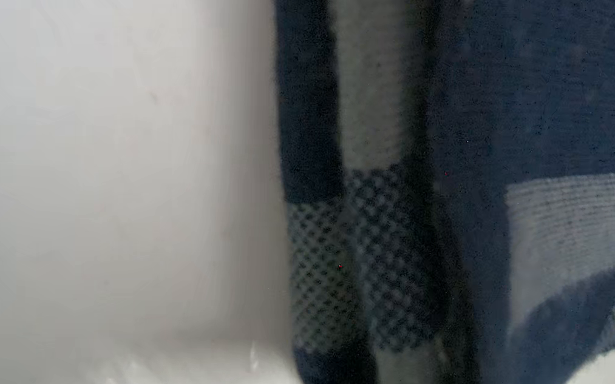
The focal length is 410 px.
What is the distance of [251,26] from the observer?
0.230 ft

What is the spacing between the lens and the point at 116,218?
0.074m

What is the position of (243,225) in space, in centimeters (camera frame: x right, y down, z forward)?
(-1.3, 0.6, 8.5)

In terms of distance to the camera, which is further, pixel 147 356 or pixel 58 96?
pixel 147 356

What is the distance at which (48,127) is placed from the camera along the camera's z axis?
64mm

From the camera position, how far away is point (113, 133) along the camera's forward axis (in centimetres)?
6.8

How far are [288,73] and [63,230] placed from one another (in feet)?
0.148

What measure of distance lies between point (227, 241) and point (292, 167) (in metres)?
0.020

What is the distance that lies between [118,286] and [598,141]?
11.0 cm

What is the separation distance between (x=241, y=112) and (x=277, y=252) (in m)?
0.031

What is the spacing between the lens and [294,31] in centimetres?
7.1

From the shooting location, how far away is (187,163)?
0.248 feet

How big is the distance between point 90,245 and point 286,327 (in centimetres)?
4.7

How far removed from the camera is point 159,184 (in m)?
0.075

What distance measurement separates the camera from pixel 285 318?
0.327ft

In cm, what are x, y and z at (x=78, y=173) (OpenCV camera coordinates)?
(-3.6, -0.3, 6.9)

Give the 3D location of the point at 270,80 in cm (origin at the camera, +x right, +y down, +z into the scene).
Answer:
(-0.7, -1.9, 7.5)

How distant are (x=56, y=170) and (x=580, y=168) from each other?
4.24 inches

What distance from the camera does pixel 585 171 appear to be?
0.095m

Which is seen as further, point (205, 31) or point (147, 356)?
point (147, 356)
